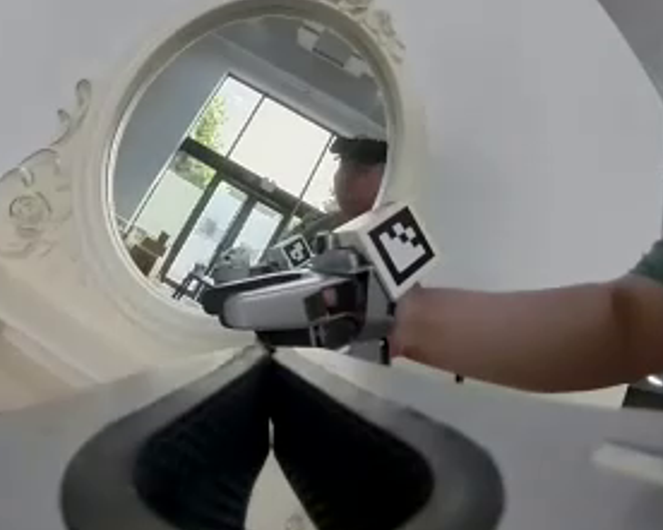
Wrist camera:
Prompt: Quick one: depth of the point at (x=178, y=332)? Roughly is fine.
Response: approximately 52 cm

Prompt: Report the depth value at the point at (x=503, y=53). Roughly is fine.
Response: approximately 71 cm

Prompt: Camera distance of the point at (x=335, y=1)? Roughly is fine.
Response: approximately 56 cm

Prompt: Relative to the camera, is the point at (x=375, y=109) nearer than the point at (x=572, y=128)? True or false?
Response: true

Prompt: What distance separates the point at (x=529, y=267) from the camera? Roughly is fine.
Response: approximately 72 cm

